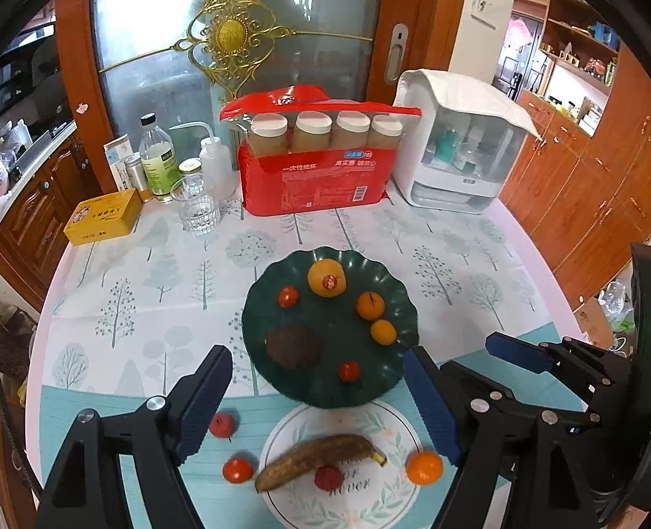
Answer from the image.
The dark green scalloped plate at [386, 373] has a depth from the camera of 33 cm.
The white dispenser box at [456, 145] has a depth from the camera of 46 cm.
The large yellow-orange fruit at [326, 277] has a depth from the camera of 37 cm.
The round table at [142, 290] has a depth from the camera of 37 cm.
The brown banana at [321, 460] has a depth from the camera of 24 cm.
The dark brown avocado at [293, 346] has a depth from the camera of 29 cm.
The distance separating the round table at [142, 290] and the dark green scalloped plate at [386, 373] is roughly 40 cm.
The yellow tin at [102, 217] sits 40 cm from the camera.
